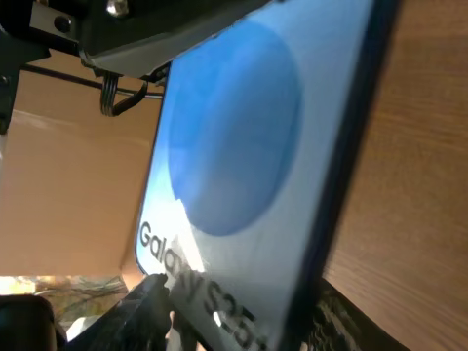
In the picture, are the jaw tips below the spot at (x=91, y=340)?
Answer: No.
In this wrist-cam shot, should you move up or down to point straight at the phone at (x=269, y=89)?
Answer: Up.
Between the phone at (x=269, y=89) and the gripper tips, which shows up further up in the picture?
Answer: The phone at (x=269, y=89).
